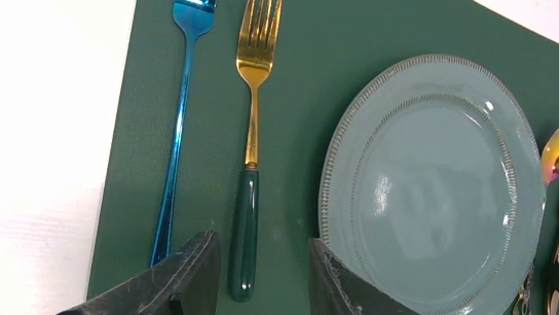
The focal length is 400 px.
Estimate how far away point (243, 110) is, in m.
0.251
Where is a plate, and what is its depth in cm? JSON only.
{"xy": [432, 195], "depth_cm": 30.9}
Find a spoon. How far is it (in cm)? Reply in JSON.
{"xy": [557, 154], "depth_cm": 35.7}
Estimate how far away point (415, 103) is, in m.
0.292
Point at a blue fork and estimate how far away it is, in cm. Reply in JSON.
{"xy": [194, 0], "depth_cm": 23.1}
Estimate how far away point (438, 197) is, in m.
0.311
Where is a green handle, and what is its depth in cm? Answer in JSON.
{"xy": [245, 232], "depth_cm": 24.9}
